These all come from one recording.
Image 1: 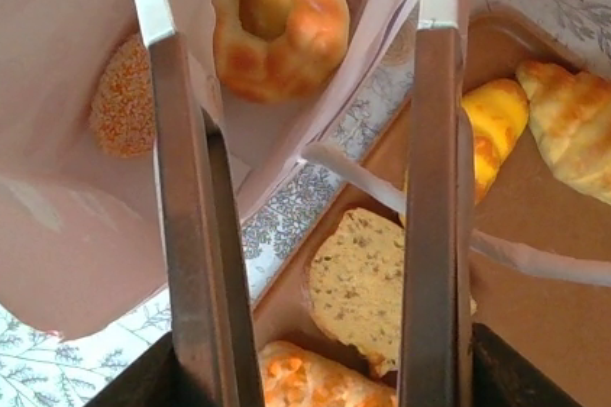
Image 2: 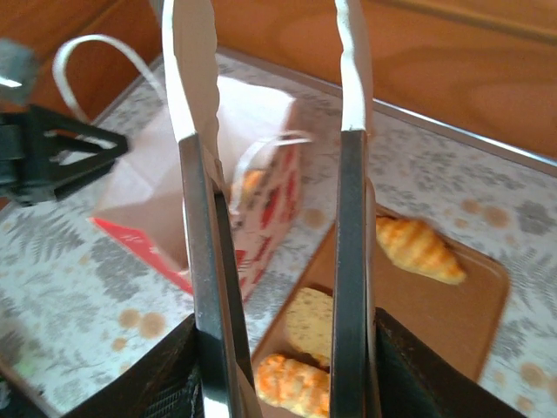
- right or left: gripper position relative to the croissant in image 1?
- left
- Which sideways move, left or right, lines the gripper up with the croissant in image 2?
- right
